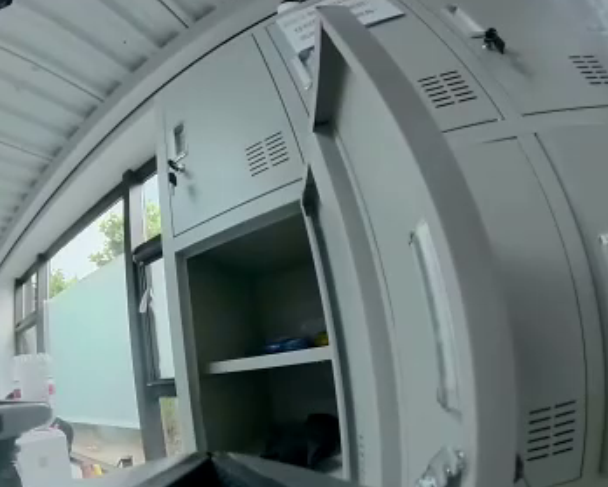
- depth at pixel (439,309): 12.5 cm
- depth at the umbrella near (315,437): 38.3 cm
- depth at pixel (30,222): 166.2 cm
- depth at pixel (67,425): 123.6 cm
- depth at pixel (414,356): 16.0 cm
